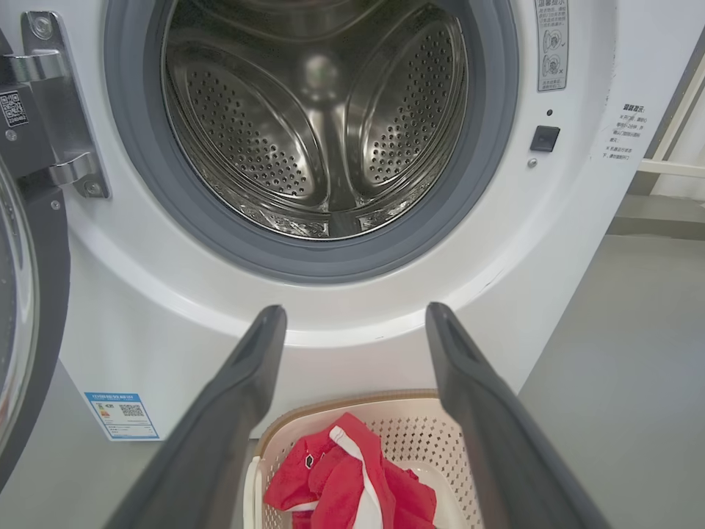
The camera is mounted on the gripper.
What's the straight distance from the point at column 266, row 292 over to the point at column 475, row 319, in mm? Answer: It comes to 249 mm.
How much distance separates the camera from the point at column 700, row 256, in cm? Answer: I'd say 121.7 cm.
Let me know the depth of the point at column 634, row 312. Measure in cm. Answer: Its depth is about 92.4 cm.
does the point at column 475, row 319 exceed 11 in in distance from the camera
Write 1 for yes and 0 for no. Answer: 1
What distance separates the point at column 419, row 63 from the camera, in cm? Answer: 58.4 cm or so.
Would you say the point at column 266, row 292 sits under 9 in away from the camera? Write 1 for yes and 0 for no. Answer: 0
